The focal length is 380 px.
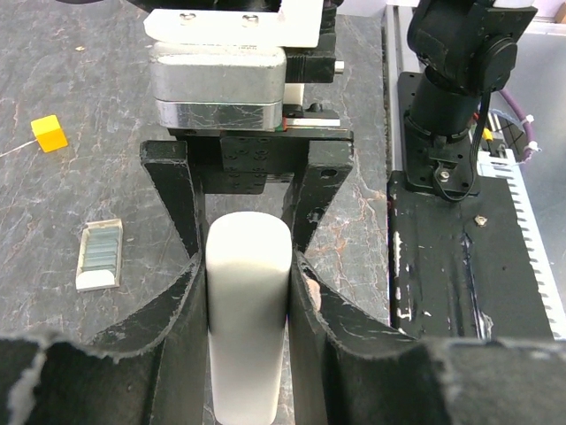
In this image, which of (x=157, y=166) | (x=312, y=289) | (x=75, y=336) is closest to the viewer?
(x=312, y=289)

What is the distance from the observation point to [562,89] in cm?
50.3

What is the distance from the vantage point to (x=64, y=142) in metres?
0.39

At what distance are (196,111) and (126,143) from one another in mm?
318

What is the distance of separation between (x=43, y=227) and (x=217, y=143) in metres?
0.23

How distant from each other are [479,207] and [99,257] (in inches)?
13.52

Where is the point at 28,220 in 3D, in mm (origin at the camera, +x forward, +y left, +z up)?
(334, 235, -8)

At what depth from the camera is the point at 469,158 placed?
1.319 ft

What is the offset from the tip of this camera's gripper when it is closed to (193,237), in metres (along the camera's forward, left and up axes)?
(0.058, 0.036, 0.005)

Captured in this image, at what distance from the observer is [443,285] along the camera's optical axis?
32.0 cm

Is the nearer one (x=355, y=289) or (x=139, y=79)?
(x=355, y=289)

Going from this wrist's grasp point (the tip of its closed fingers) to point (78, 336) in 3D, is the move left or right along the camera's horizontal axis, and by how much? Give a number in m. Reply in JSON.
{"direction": "left", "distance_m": 0.140}

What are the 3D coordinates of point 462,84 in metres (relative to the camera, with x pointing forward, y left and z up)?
(0.350, -0.158, 0.113)

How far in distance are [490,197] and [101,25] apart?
0.58 m

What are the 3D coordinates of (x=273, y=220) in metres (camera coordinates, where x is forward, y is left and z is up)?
(0.128, 0.003, -0.003)

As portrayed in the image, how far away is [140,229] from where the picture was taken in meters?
0.34

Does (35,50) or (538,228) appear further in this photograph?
(35,50)

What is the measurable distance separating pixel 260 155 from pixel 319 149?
0.102 ft

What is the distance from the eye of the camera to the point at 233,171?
210mm

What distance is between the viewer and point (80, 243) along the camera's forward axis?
32.4 cm

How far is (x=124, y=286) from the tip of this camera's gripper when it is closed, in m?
0.20

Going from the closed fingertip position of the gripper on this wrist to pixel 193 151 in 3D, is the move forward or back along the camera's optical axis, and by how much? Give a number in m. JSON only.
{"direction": "forward", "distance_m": 0.047}

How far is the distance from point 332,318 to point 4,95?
0.53 metres

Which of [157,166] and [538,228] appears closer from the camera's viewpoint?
[157,166]

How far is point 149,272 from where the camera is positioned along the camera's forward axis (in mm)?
311

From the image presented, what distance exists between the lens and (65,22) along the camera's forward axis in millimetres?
563

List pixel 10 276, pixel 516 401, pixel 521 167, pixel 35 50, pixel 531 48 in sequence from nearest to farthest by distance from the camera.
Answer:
pixel 516 401, pixel 10 276, pixel 521 167, pixel 35 50, pixel 531 48
